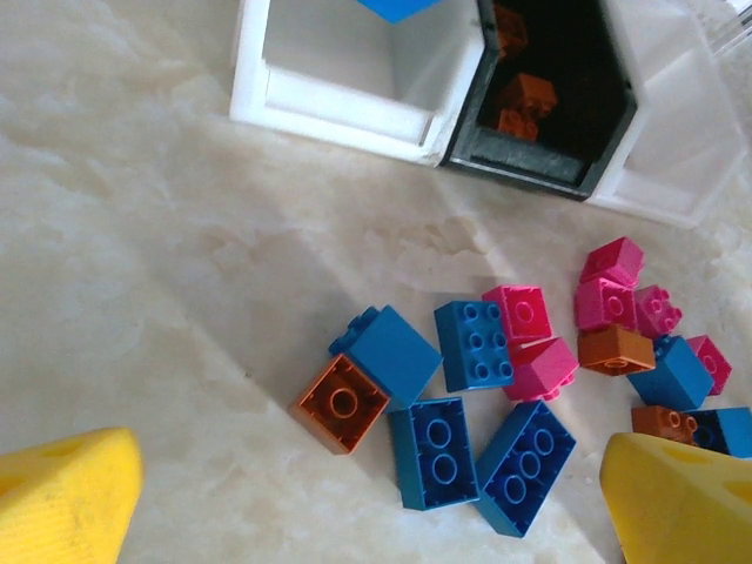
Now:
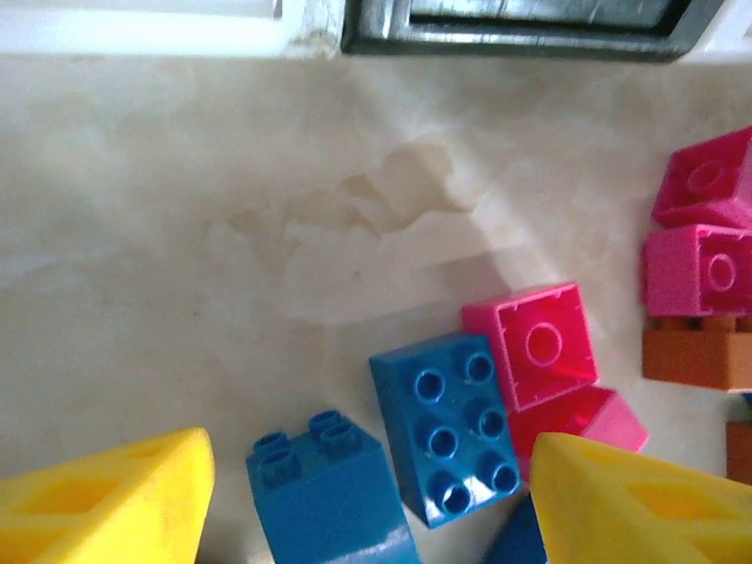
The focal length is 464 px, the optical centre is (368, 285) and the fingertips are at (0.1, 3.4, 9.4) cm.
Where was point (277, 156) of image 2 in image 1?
[398, 208]
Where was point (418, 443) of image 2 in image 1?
[464, 340]
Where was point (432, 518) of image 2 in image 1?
[470, 382]
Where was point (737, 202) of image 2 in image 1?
[620, 269]
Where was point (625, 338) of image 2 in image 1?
[567, 340]
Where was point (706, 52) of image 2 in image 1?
[597, 199]
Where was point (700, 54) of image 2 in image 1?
[594, 200]
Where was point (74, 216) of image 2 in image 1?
[310, 210]
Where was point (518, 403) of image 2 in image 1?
[513, 334]
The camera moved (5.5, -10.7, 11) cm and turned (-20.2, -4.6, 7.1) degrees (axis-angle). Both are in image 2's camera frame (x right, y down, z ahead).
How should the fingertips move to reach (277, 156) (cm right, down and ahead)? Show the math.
Match in image 1: (398, 208)
Lens distortion: small
With the camera's turn undone = (398, 208) rotated by (20.2, 4.6, -7.1) degrees = (420, 14)
Shift in x = 420 - 277 = 143 px
Pixels from centre = 420 - 368 = 52 px
Depth = (focal length × move right - pixels from centre × move ahead) / shift = (464 × 5.5 - 52 × 11) / 143 = (2552 - 572) / 143 = 1980 / 143 = 13.8 cm
Right of the camera = (x - centre x) × depth / focal length = (277 - 368) × 13.8 / 464 = -2.7 cm
Down from the camera = (y - centre y) × depth / focal length = (156 - 285) × 13.8 / 464 = -3.8 cm
Offset = (right, down, depth) - fingertips = (-2.7, -3.8, 13.8) - (0.1, 3.4, 9.4) = (-2.8, -7.2, 4.4) cm
Would closing now pinch that exact spot? no
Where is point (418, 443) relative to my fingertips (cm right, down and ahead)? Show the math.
Match in image 1: (464, 340)
Lens distortion: small
With the camera's turn undone = (464, 340) rotated by (20.2, 4.6, -7.1) degrees = (503, 158)
Shift in y = 158 - 443 = -285 px
Pixels from centre = 158 - 285 = -127 px
Depth = (focal length × move down - pixels from centre × move ahead) / shift = (464 × (-10.7) - (-127) × 11) / (-285) = (-4964.8 - (-1397)) / (-285) = -3567.8 / (-285) = 12.5 cm
Right of the camera = (x - centre x) × depth / focal length = (418 - 368) × 12.5 / 464 = 1.3 cm
Down from the camera = (y - centre y) × depth / focal length = (443 - 285) × 12.5 / 464 = 4.3 cm
Offset = (right, down, depth) - fingertips = (1.3, 4.3, 12.5) - (0.1, 3.4, 9.4) = (1.2, 0.9, 3.1) cm
Would closing now pinch that exact spot? no
